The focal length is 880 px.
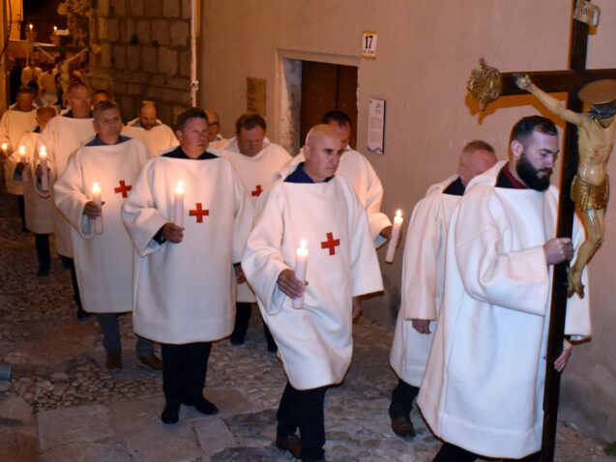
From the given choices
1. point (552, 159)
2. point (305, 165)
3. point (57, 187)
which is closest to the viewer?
point (552, 159)

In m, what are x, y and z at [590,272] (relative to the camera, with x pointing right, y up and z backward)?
(1.87, -0.27, -5.84)

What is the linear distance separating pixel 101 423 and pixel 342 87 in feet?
15.1

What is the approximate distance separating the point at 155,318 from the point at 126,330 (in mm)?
2265

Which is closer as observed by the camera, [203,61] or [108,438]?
[108,438]

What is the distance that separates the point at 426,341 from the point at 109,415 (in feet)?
7.37

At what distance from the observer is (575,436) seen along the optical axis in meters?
5.93

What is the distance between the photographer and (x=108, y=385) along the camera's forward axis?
21.8ft

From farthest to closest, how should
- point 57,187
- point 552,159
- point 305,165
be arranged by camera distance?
1. point 57,187
2. point 305,165
3. point 552,159

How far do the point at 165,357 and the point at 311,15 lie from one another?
4.51 meters

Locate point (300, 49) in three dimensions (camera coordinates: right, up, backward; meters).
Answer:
(-0.08, 1.91, -9.30)

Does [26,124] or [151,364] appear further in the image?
[26,124]

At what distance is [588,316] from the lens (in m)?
4.37

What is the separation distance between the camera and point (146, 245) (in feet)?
18.8

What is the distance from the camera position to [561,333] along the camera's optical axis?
3.82m

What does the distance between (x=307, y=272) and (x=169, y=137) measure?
504cm

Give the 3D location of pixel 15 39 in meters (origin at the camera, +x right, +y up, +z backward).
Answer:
(-7.69, 5.05, -23.42)

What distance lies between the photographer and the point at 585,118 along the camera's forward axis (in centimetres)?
364

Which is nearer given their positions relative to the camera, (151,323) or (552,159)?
(552,159)

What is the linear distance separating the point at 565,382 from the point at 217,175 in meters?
2.82

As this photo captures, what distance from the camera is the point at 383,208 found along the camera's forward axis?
8.25 meters

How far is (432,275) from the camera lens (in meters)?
5.39

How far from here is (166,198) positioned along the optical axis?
5.91 metres
